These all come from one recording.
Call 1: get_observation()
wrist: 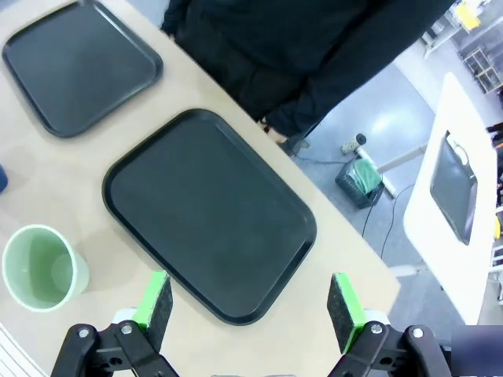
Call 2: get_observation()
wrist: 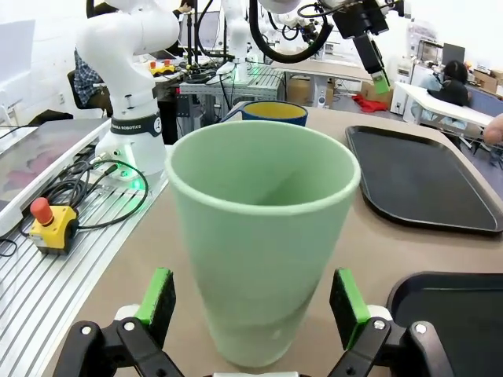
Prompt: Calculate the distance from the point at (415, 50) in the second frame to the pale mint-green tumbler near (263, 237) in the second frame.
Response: 5.318 meters

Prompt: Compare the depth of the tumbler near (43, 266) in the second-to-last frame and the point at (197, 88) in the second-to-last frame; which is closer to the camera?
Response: The tumbler near (43, 266) in the second-to-last frame

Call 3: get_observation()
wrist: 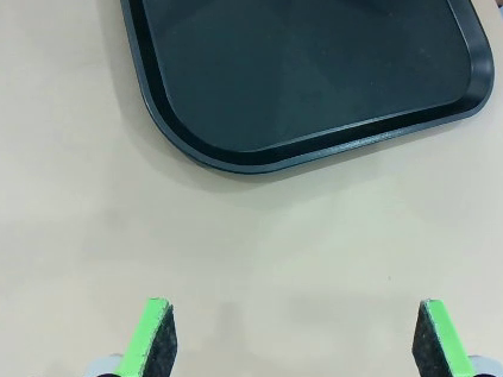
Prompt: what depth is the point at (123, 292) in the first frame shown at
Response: 0.386 meters

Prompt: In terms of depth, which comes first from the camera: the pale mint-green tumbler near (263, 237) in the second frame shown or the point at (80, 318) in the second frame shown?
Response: The pale mint-green tumbler near (263, 237) in the second frame shown

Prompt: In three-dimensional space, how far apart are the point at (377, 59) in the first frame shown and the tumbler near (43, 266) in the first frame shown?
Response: 0.640 meters

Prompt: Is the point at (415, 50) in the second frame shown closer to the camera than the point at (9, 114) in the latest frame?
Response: No

